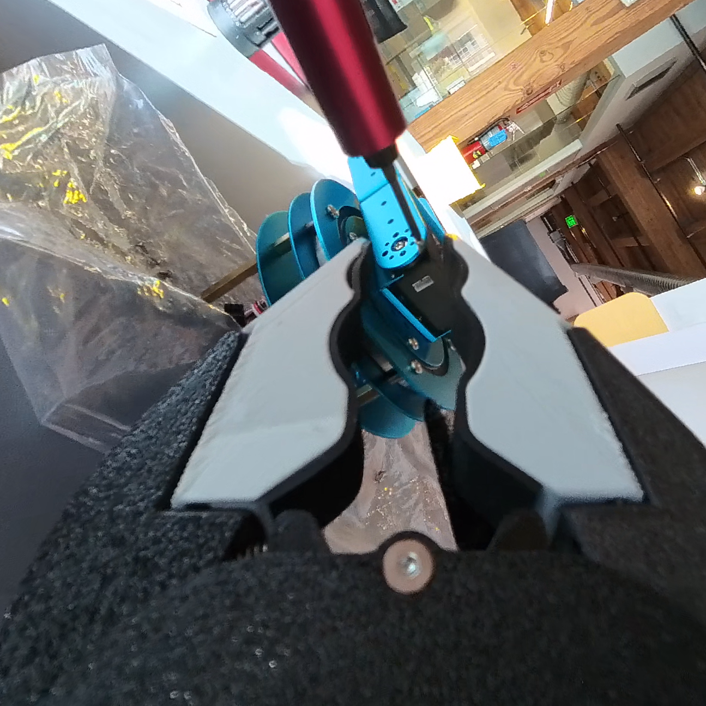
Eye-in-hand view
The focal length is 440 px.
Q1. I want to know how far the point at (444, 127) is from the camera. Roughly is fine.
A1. 8 feet

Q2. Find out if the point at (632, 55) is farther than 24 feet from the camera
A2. nope

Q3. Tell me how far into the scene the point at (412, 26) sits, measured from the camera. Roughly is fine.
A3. 12 feet

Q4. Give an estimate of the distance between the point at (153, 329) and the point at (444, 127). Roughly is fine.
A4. 9 feet

